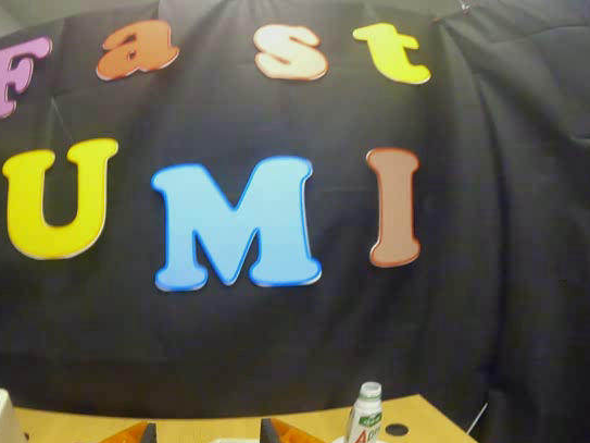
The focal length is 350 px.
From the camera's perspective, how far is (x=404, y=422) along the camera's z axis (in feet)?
2.16

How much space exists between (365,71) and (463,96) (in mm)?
317

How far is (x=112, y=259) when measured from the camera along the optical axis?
2.050 ft

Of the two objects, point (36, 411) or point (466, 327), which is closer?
point (36, 411)

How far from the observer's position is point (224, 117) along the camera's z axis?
705 millimetres

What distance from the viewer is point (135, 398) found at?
2.002ft

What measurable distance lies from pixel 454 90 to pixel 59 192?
41.61 inches

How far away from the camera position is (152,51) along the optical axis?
2.236 ft

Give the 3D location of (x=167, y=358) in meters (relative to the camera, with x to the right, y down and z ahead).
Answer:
(-0.256, 0.323, 0.637)

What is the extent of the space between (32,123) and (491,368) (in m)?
1.39

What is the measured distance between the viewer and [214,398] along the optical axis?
656mm

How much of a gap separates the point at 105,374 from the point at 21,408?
288mm

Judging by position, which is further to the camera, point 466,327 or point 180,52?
point 466,327

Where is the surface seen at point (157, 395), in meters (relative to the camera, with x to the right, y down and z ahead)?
(-0.285, 0.429, 0.624)

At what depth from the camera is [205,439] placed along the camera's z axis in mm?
577

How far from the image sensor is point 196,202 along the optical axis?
0.67 m

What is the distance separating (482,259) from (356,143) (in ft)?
1.53

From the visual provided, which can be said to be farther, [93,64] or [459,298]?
[459,298]

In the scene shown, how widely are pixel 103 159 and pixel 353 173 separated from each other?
53.0cm

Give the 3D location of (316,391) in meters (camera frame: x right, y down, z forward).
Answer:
(0.069, 0.438, 0.718)

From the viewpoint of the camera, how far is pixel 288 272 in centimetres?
70.9
